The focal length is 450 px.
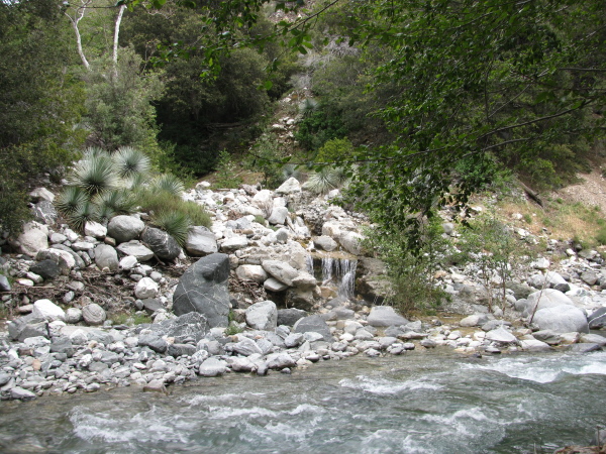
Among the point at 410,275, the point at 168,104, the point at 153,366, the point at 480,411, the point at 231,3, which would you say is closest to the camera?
the point at 231,3

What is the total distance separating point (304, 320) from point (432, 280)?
3.16m

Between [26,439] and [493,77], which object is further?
[493,77]

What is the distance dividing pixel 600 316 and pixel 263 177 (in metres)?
12.7

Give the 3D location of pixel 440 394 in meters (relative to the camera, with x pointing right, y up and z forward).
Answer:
(1.55, -1.89, 5.04)

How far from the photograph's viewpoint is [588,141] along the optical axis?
388cm

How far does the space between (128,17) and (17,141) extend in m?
15.2

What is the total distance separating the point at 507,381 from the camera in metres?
5.51

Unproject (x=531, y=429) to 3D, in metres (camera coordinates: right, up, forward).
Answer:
(2.14, -1.89, 4.18)

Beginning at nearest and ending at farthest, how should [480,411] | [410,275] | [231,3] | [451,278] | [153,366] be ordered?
[231,3] < [480,411] < [153,366] < [410,275] < [451,278]

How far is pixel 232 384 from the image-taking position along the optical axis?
5.39 meters

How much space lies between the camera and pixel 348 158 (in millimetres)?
3242

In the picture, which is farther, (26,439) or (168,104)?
(168,104)

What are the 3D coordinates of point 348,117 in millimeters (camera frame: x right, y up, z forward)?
(2107, 5024, 20531)

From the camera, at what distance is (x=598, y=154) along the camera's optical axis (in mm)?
21141

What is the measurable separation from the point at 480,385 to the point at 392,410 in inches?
54.8

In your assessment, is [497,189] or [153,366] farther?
[497,189]

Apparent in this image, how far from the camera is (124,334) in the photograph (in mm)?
6711

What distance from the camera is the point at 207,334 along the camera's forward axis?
23.0 ft

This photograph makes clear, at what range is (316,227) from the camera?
541 inches

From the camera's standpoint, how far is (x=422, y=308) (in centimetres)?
941

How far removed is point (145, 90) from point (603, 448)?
54.1ft

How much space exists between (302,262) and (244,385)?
17.5 feet
